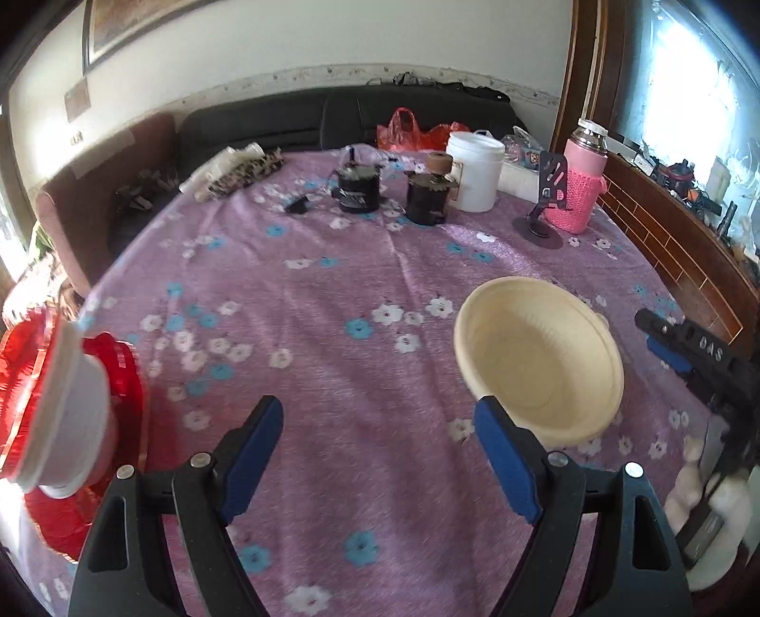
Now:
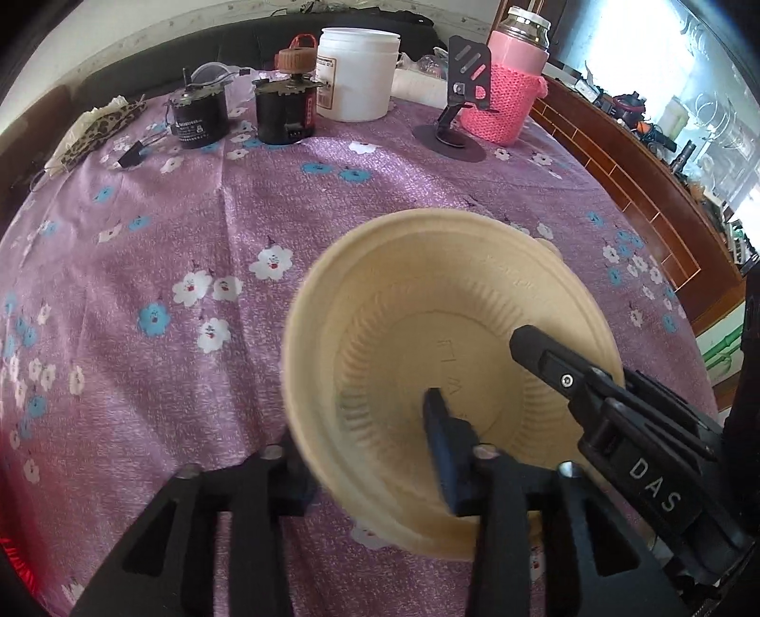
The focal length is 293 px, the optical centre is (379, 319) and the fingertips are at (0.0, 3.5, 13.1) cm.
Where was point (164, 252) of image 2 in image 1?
[359, 287]
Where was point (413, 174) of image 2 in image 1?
[519, 260]
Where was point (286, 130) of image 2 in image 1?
[432, 216]
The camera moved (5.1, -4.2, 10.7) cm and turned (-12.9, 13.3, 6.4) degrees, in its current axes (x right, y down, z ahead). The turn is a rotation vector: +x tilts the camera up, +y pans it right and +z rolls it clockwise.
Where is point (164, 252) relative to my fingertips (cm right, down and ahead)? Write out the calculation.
In image 1: (359, 287)
Lens distortion: too large to triangulate
Estimated depth ≈ 14.8 cm
Right of the camera ≈ -13.9 cm
Down from the camera ≈ -4.3 cm
From the fingertips = (right, down, depth) − fingertips = (-13.9, -4.3, 14.8) − (0.0, 3.5, 13.1) = (-13.9, -7.8, 1.7) cm
Between the fingers? no
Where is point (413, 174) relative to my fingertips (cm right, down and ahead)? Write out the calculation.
In image 1: (519, 260)
Lens distortion: too large to triangulate
Estimated depth ≈ 19.4 cm
Right of the camera ≈ 2.4 cm
Down from the camera ≈ -10.6 cm
From the fingertips = (right, down, depth) − fingertips = (2.4, -10.6, 19.4) − (0.0, 3.5, 13.1) = (2.4, -14.1, 6.3) cm
Between the fingers? no
